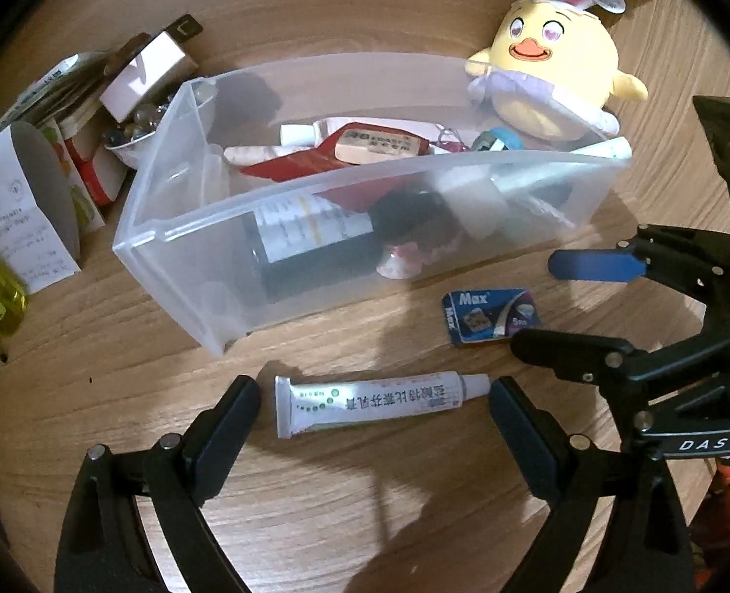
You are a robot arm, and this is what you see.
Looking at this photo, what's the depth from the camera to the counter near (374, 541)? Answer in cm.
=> 8.6 cm
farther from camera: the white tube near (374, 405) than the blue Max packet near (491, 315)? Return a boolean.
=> false
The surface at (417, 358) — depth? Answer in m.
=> 0.129 m
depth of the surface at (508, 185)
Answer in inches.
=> 4.1 in
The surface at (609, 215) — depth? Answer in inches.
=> 7.9 in
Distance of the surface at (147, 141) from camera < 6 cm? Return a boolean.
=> false
